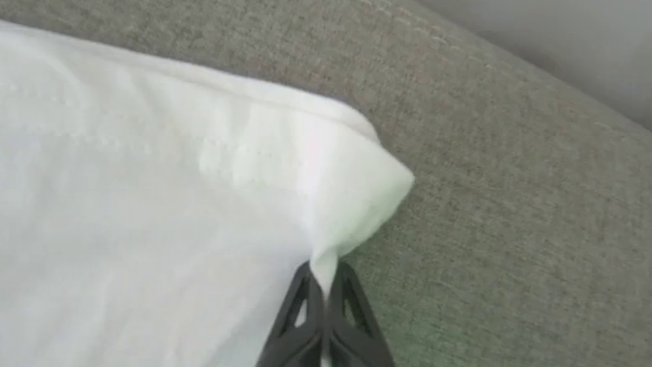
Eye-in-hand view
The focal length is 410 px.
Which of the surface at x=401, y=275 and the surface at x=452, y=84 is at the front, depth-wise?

The surface at x=401, y=275

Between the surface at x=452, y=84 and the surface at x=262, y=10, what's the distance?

Around 60 mm

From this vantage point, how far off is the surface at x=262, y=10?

Around 121 mm

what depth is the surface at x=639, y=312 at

Around 118 mm

